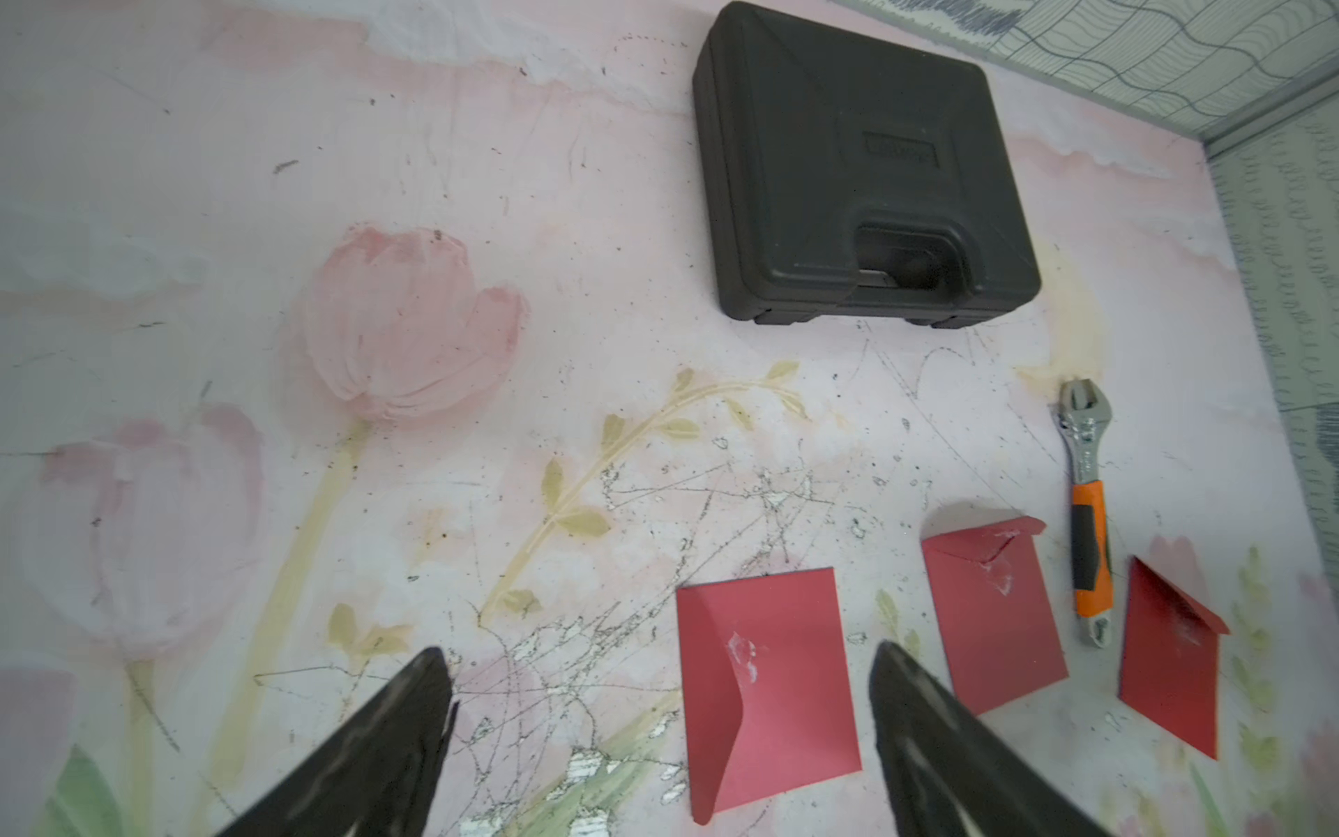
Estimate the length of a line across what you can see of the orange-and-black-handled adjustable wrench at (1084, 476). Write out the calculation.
Physical size ≈ 19.6 cm
Endpoints: (1084, 379), (1086, 632)
Size in pixels = √((1086 - 1084)² + (632 - 379)²) = 253 px
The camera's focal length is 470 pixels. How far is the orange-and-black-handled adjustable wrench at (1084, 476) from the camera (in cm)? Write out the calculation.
Depth = focal length × physical size / size in pixels = 470 × 19.6 / 253 = 36.4 cm
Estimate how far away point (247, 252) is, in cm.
24.1
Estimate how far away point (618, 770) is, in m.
0.244
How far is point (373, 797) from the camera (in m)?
0.071
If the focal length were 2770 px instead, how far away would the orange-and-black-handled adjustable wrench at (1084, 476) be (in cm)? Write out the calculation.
Depth = focal length × physical size / size in pixels = 2770 × 19.6 / 253 = 214.6 cm
